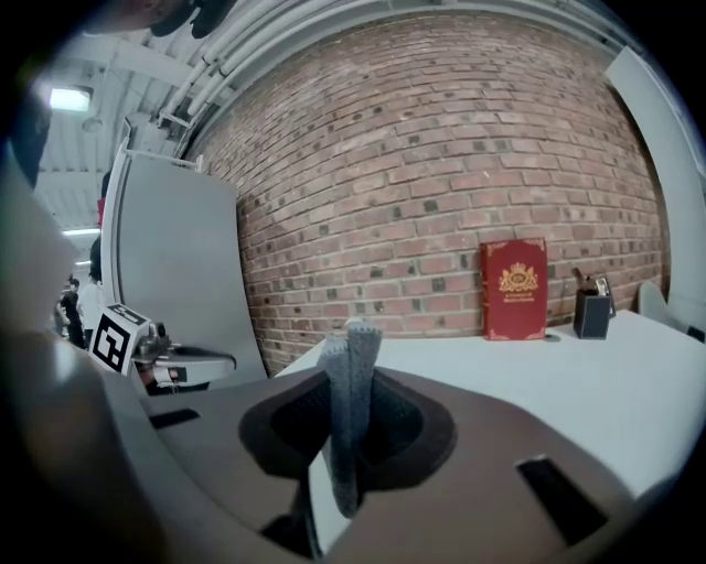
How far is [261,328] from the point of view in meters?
0.78

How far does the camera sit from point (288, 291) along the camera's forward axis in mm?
677

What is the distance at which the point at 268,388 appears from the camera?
0.219 feet

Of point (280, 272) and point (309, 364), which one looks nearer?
point (309, 364)

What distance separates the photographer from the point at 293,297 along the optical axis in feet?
2.20

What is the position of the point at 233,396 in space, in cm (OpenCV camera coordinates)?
(-5.2, 4.7, 5.2)

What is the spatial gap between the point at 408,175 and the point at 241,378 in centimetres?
103.0

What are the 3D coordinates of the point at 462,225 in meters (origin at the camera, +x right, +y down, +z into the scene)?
(0.312, -0.172, 0.424)

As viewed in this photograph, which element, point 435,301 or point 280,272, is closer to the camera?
point 435,301

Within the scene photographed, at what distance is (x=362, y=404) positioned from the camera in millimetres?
90

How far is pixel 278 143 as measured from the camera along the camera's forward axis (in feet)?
1.99

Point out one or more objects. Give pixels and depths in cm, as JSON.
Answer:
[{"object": "folded grey cloth", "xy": [350, 365], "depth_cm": 8.5}]

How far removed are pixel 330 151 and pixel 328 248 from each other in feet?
1.24

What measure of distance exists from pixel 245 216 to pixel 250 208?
57 mm

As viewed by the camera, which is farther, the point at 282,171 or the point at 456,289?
the point at 282,171

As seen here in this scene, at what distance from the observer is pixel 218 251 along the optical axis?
57.9cm

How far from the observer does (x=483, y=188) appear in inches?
15.11

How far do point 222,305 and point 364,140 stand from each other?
2.768 ft
